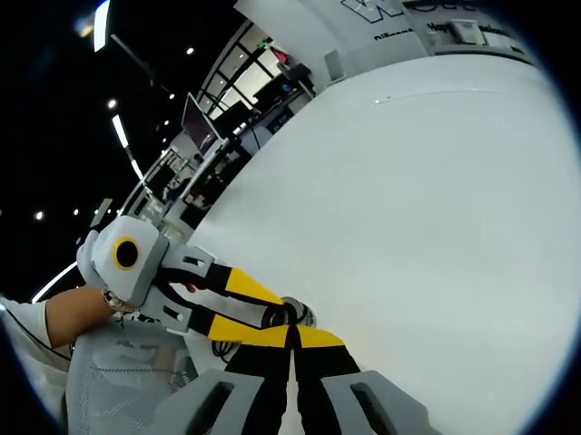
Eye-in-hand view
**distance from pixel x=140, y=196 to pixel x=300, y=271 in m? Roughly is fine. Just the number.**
5.52

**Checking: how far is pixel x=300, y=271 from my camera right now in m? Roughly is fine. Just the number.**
0.18

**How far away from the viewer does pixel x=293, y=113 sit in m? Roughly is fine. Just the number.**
1.94

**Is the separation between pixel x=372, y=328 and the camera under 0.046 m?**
no

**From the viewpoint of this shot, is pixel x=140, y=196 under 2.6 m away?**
no

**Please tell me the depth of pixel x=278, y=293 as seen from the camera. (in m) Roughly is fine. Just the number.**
0.18

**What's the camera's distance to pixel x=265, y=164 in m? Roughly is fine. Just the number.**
0.48

